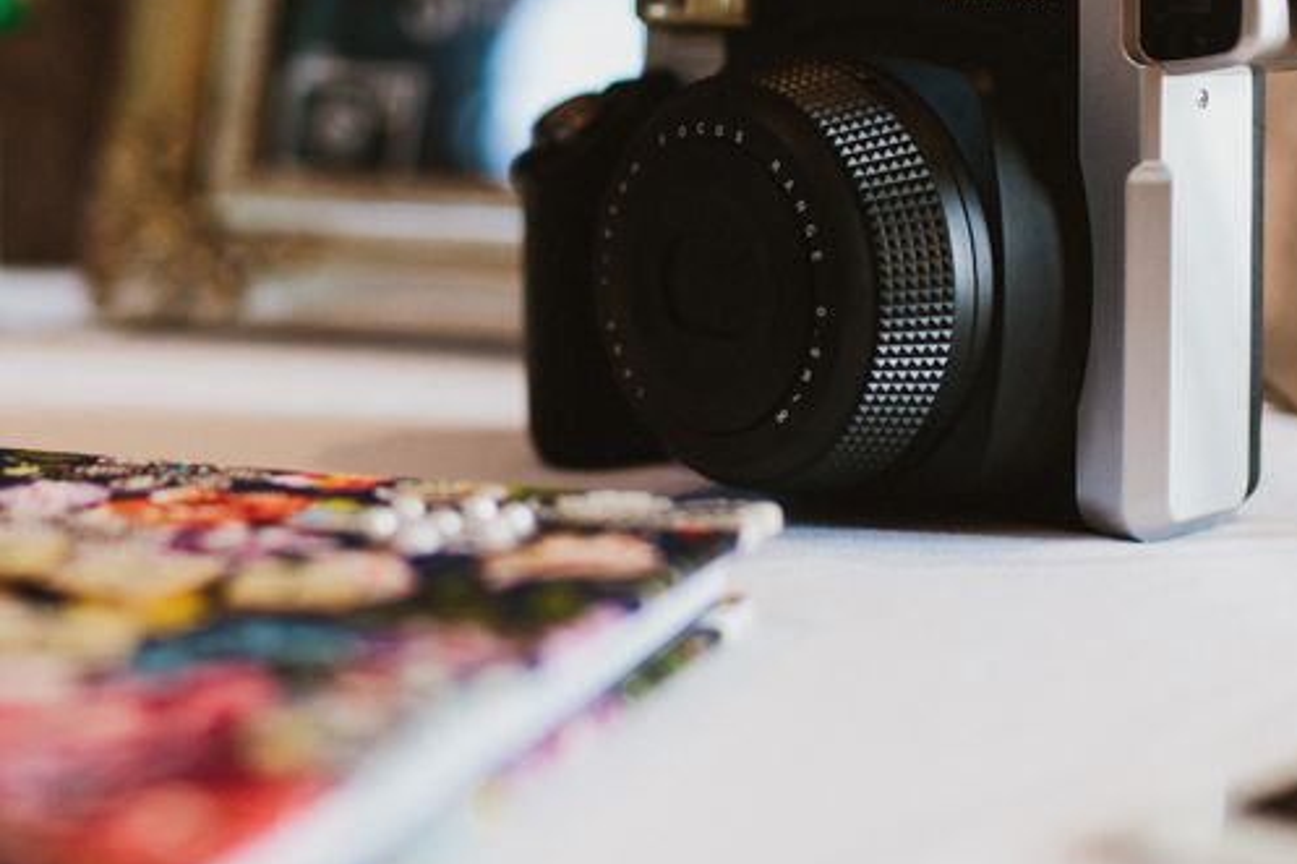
Estimate how far from the lens the camera lens is.
Depth: 520mm.

In this image, which is closer: the spot at (19, 831) or the focus ring?
The nearer one is the spot at (19, 831).

Can you estimate how far the camera viewfinder at (1188, 6) is from the black camera body at (922, 220)?
roughly 65mm

